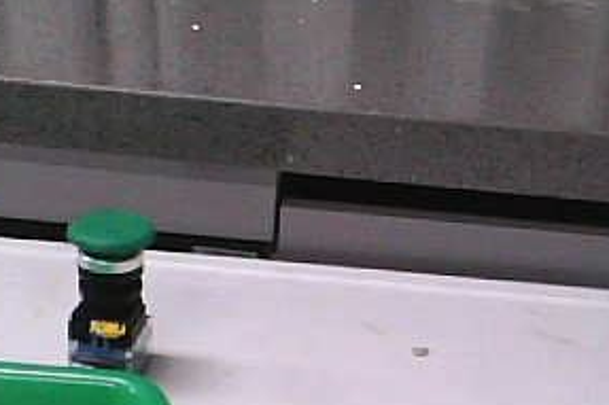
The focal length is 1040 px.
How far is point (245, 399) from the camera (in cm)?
49.1
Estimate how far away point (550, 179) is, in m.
0.591
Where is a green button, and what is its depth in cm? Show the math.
Pixel: (105, 232)
Edge pixels: (68, 233), (153, 233)
Size in the image = 153 - 68 = 85 px
Actual size ≈ 3.7 cm
Distance = focal length · actual size / size in the image = 1040 · 3.7 / 85 = 45.3 cm
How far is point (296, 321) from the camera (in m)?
0.563
